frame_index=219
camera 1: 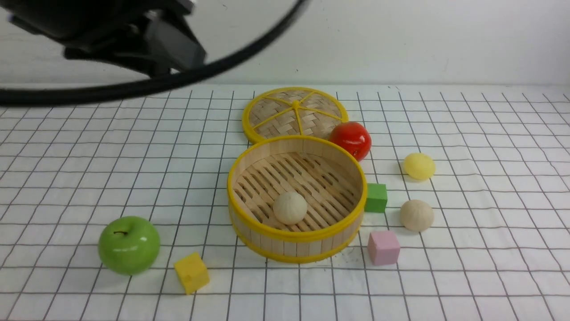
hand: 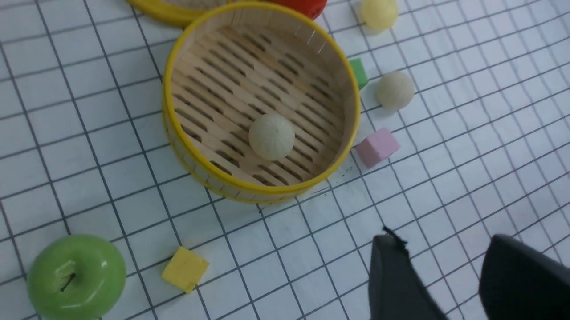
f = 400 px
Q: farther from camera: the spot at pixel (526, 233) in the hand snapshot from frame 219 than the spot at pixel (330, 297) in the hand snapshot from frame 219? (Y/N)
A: Y
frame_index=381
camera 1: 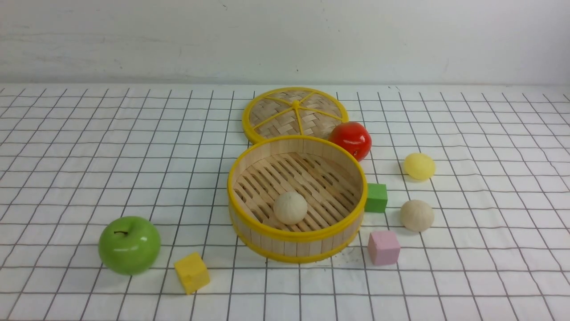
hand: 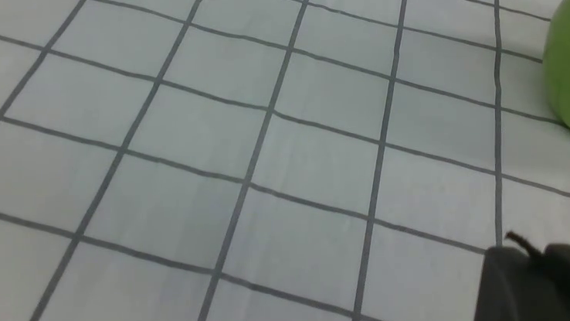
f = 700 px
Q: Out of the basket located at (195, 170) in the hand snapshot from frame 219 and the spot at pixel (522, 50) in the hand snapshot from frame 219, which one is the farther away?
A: spot at pixel (522, 50) in the hand snapshot from frame 219
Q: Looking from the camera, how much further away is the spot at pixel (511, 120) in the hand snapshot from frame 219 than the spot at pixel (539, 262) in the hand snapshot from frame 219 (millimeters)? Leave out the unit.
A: 540
